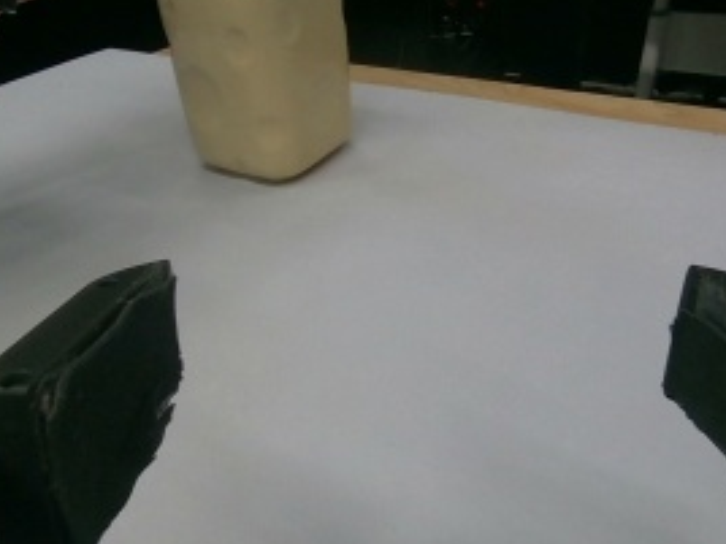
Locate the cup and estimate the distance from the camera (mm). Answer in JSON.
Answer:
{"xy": [264, 66], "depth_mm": 303}

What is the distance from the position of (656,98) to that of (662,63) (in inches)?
3.61

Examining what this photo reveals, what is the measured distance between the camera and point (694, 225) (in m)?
0.284

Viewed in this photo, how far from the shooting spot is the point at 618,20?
154.3 centimetres

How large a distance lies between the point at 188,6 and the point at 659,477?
297 millimetres

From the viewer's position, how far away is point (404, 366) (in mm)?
223

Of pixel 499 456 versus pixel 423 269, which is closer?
pixel 499 456

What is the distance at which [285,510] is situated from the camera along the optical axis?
179mm

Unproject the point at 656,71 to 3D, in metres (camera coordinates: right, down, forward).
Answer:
(0.775, -0.529, 1.534)

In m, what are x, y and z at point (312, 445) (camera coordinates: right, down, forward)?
(-0.017, 0.058, 0.198)

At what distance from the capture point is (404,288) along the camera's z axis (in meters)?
0.262

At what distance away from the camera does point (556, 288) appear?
0.834 feet

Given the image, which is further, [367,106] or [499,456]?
[367,106]

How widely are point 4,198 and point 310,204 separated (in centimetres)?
19.8

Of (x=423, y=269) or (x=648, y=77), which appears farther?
(x=648, y=77)

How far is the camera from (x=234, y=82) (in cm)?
31.3

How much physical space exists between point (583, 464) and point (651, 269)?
0.372 feet

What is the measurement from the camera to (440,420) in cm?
20.2
